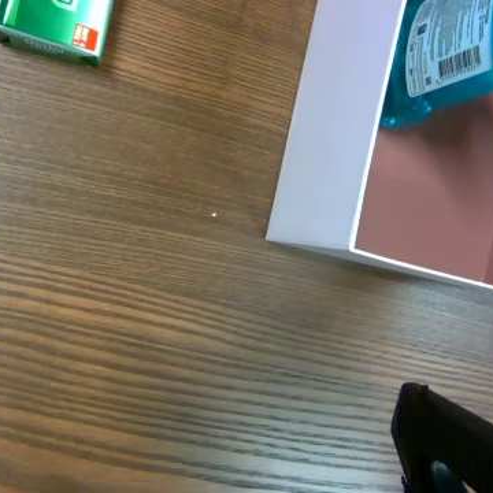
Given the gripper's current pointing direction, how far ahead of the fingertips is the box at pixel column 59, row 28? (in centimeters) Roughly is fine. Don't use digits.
Nineteen centimetres.
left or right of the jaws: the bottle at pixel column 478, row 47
Right.
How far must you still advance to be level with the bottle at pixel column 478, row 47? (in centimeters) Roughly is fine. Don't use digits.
Seventeen centimetres.
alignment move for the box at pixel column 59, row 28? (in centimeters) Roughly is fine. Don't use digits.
Left six centimetres; up seven centimetres.
